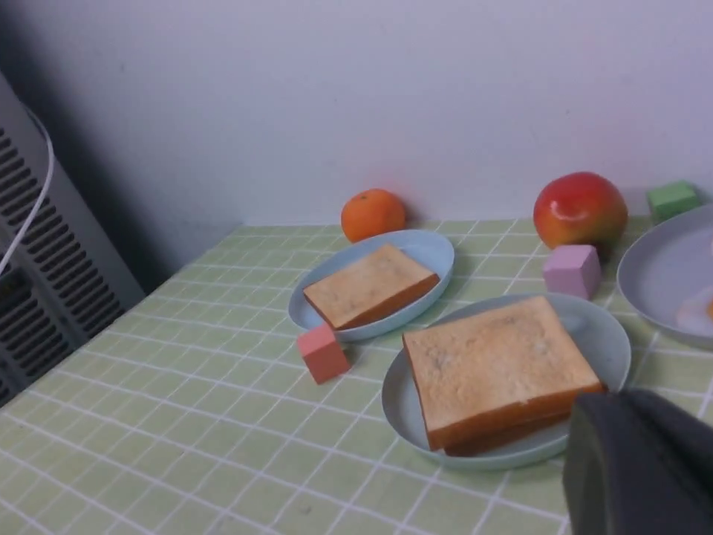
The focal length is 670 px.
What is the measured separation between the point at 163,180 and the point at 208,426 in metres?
0.620

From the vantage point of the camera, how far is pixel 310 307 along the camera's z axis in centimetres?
72.5

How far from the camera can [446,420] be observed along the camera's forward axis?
17.25 inches

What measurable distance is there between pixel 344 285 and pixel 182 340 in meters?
0.218

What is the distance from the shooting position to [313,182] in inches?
35.62

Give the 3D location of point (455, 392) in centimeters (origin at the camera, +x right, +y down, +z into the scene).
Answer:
(6.8, 8.5, 45.9)

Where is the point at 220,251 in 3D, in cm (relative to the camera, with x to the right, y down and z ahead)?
(-20.5, -2.4, 100.9)

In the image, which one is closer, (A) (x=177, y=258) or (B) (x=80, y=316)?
(B) (x=80, y=316)

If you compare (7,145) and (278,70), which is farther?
(7,145)

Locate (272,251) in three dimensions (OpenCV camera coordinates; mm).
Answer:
(-115, -22, 928)

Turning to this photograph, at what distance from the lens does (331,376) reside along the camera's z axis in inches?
23.84

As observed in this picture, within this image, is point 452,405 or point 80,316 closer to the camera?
point 452,405

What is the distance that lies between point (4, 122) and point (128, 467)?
2.413 ft

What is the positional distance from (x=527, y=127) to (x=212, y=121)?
1.565ft

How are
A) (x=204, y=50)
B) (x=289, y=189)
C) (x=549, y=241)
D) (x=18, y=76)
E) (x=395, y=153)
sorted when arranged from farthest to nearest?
1. (x=18, y=76)
2. (x=289, y=189)
3. (x=204, y=50)
4. (x=395, y=153)
5. (x=549, y=241)

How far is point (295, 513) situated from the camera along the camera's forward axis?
1.577 feet

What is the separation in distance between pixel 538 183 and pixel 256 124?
1.305 ft

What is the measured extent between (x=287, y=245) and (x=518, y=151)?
36.1 centimetres

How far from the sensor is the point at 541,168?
2.244 ft

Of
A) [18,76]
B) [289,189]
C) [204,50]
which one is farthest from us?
[18,76]

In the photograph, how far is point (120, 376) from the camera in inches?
30.41

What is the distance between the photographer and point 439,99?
707 millimetres

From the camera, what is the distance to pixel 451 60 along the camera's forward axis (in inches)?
26.45
